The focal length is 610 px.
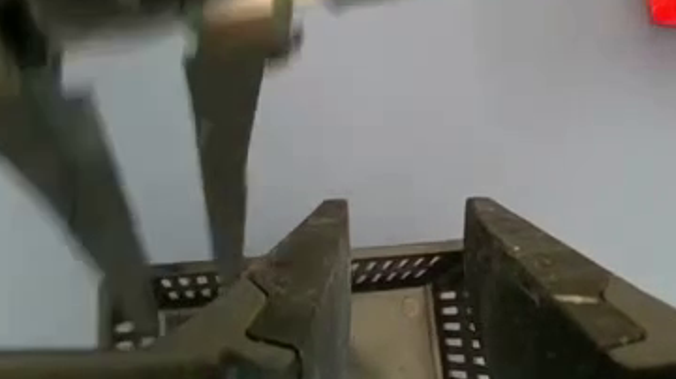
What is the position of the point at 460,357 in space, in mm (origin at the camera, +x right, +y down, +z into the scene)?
(53, 72, 271)

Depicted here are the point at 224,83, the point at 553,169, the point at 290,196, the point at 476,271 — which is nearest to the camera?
the point at 476,271

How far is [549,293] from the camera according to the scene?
0.239 ft

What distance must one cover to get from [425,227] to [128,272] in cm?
16.6

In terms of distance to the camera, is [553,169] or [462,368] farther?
[553,169]

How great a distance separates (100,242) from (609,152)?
0.864 ft

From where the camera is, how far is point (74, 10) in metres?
0.14

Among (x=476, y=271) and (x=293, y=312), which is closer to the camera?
(x=293, y=312)

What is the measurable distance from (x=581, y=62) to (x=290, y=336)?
0.32 meters

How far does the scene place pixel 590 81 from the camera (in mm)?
330

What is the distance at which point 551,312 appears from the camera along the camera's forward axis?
0.239 ft

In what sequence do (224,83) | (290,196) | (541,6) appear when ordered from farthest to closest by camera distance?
1. (541,6)
2. (290,196)
3. (224,83)

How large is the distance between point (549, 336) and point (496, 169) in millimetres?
245

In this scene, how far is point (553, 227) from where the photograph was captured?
0.31 metres

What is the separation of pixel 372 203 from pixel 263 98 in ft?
0.25

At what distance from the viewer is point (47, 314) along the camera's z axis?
27.1cm

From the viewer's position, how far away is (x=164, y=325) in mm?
273

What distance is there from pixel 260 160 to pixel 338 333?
0.22 m

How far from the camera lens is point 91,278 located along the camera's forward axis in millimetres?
276

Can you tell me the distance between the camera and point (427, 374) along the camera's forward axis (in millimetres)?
283

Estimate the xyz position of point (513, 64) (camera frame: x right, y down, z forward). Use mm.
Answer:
(96, -68, 326)

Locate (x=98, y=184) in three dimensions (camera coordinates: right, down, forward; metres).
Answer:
(-0.062, -0.001, 0.161)

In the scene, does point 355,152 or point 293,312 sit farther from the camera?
point 355,152
